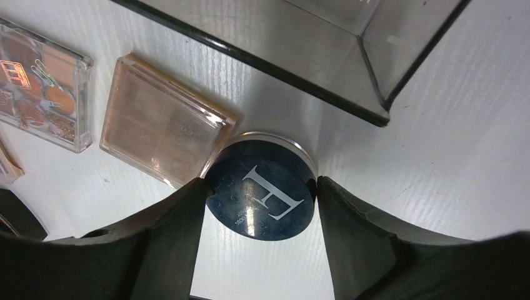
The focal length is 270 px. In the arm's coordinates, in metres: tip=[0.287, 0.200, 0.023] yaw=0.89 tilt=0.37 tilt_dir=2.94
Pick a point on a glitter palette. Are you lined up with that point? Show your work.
Glitter palette: at (45, 74)
Spot straight below the gripper: (260, 181)
Error right in the image ≈ -0.128 m
Error up in the image ≈ 0.050 m
Image right, in the arm's axes = (cos(yaw), sin(yaw)) = (cos(0.89), sin(0.89)) = (0.629, 0.777)
Image up, in the arm's axes = (-sin(yaw), cos(yaw)) = (-0.777, 0.629)
Move = error right × image right + error up × image up = -0.128 × (0.629, 0.777) + 0.050 × (-0.777, 0.629) = (-0.119, -0.068) m
New position = tip + move = (0.287, 0.200) + (-0.119, -0.068) = (0.168, 0.132) m
Length of the move = √((-0.119)² + (-0.068)²) = 0.137 m
Lined up (within 0.02 m)? 0.137 ≥ 0.02, so no
